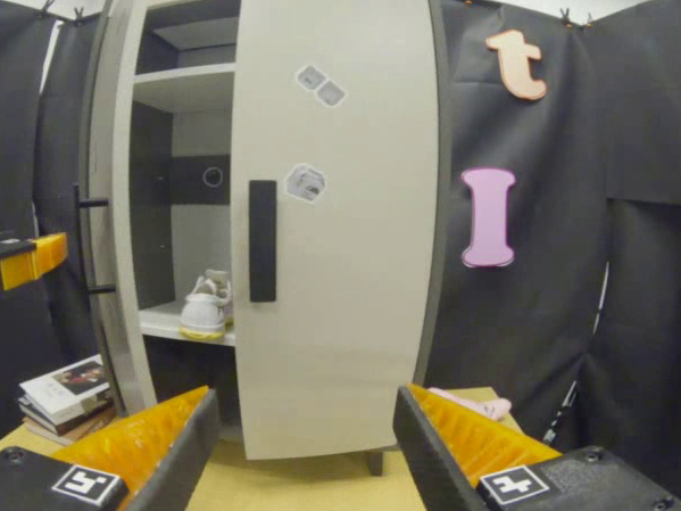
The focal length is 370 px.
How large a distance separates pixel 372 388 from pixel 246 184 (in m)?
0.36

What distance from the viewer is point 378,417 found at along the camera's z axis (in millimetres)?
508

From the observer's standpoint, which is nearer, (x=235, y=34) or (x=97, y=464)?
(x=97, y=464)

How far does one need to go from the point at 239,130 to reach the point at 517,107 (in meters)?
0.92

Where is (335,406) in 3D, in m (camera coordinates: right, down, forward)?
(-0.002, 0.248, 0.486)

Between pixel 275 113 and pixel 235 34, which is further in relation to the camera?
pixel 235 34

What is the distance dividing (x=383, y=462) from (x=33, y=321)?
3.839 ft

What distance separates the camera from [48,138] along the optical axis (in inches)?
33.51

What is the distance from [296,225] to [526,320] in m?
0.96

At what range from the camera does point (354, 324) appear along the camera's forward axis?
46.0 cm

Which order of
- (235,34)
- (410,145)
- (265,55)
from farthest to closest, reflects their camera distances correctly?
1. (235,34)
2. (410,145)
3. (265,55)

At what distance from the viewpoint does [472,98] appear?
3.046 ft

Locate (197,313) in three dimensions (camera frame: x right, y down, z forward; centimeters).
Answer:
(-19.8, 9.3, 47.2)

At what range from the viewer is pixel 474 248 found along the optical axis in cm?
101.4

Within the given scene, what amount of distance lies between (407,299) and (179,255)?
1.754ft

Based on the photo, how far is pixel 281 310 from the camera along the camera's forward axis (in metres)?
0.43

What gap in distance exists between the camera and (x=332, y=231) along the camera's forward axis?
42.5 centimetres

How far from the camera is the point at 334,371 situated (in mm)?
471

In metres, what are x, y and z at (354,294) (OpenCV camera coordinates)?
(0.018, 0.054, 0.450)

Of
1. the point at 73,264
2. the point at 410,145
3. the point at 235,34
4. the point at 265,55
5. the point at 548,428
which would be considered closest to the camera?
the point at 265,55

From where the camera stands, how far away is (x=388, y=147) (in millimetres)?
414

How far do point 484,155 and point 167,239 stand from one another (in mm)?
877

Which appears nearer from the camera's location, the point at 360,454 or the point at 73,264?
the point at 360,454
